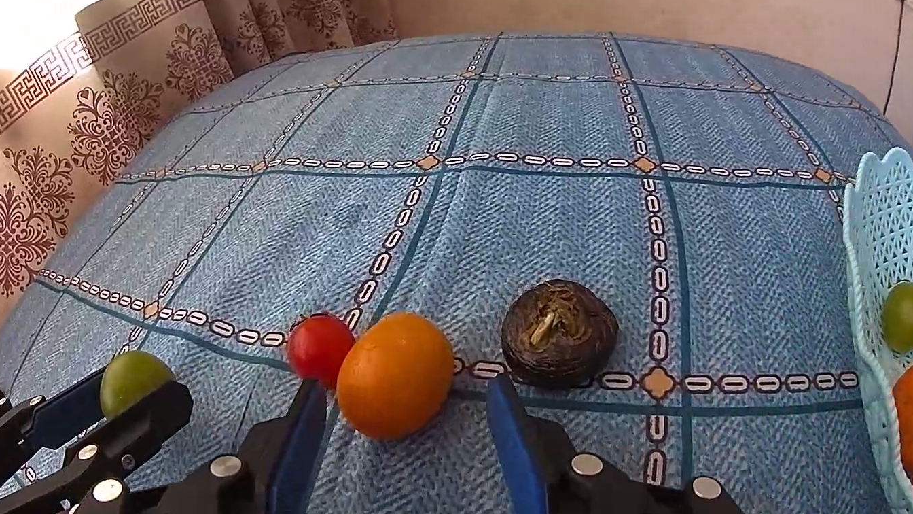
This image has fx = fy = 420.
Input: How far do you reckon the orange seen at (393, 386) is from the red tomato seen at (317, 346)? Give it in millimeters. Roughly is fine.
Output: 38 mm
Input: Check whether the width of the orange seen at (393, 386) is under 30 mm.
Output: no
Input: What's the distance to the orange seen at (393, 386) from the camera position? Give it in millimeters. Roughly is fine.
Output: 126 mm
